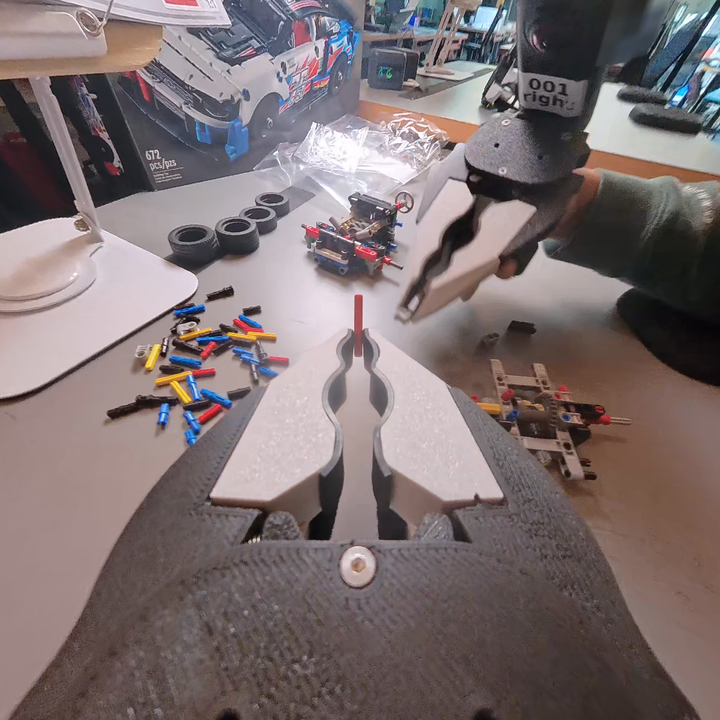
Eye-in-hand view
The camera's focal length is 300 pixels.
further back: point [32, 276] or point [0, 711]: point [32, 276]
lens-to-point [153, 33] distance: 22.9 cm
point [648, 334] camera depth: 28.1 cm
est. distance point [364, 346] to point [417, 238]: 11.7 cm
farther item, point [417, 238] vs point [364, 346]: point [417, 238]
